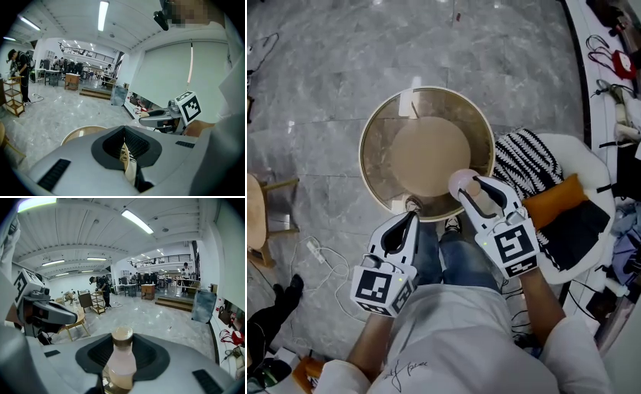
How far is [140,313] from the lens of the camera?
6.266 feet

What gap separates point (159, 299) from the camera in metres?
2.54

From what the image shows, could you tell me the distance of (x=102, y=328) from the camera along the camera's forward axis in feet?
4.49

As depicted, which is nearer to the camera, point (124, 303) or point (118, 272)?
point (124, 303)

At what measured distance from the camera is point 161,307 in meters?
2.05

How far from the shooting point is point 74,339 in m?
1.00

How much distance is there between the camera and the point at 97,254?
3.42 m

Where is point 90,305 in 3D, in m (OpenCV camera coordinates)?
(-1.325, 0.383, 2.444)

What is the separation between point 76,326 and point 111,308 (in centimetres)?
140.9

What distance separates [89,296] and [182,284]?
4088mm

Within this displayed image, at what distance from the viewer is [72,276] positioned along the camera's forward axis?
4.42m

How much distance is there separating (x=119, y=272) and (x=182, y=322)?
502.9cm

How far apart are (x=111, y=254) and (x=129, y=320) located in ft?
12.99

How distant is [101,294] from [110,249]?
2.42m

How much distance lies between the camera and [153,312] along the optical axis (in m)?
1.82

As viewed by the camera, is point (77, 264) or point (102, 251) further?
point (77, 264)

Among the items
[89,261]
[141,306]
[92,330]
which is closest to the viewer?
[92,330]

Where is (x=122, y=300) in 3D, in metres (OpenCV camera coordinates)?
(0.011, 0.229, 3.445)

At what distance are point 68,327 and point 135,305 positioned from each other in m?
2.25

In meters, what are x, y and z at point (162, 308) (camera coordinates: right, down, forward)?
(1.434, 0.418, 2.010)

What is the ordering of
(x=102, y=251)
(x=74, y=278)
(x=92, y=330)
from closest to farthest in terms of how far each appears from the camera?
(x=92, y=330), (x=102, y=251), (x=74, y=278)

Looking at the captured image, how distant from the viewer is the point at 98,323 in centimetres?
157.3
